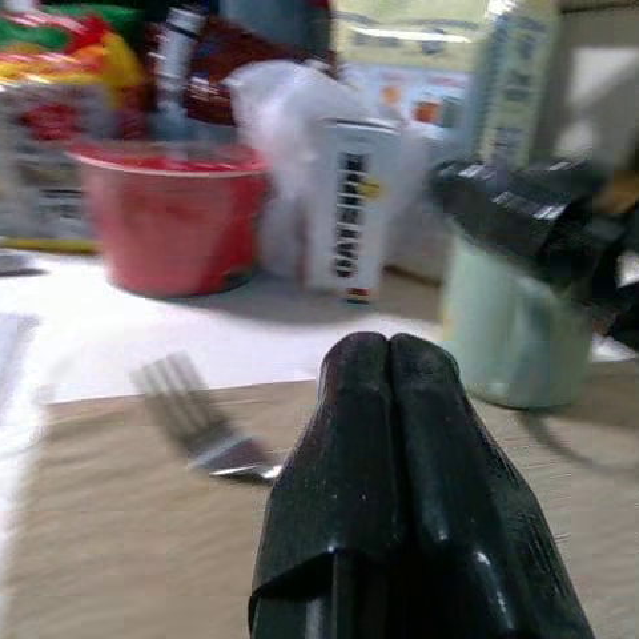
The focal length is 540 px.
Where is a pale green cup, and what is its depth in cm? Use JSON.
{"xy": [510, 334], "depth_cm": 23.8}
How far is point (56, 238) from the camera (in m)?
0.402
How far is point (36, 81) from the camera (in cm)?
36.1
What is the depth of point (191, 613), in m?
0.155
